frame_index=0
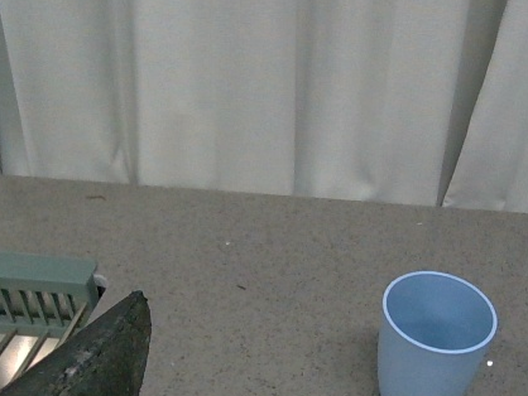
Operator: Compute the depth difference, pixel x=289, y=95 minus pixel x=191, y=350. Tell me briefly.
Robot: Around 0.149 meters deeper.
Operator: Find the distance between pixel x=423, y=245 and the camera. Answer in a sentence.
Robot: Pixel x=423, y=245 sits about 0.575 meters away.
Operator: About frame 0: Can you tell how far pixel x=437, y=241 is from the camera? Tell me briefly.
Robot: 0.583 meters from the camera.
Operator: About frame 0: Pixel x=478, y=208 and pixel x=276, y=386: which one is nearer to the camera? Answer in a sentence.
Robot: The nearer one is pixel x=276, y=386.
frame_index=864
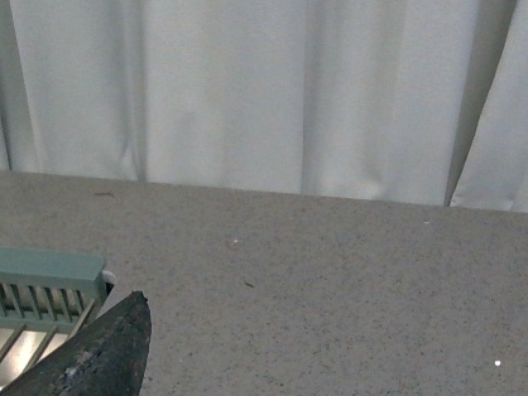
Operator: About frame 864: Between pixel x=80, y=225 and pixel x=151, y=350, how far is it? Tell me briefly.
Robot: Close to 0.226 meters.
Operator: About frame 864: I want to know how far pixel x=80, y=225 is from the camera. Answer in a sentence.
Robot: I'd say 0.608 meters.
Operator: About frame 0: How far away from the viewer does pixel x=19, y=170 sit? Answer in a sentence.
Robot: Pixel x=19, y=170 sits about 0.727 meters away.
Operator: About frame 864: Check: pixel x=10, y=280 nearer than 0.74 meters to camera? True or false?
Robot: True
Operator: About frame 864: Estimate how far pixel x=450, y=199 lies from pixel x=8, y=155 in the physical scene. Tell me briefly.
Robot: Best guess: 0.603 meters.
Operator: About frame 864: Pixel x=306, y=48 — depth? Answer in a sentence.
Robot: It's roughly 0.576 meters from the lens.
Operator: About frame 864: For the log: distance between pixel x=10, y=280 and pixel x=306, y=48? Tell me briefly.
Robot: About 0.394 meters apart.
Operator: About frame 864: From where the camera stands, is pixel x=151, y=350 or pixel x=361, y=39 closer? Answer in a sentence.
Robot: Pixel x=151, y=350 is nearer.
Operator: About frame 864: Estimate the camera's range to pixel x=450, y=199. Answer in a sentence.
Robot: The depth is 0.647 meters.
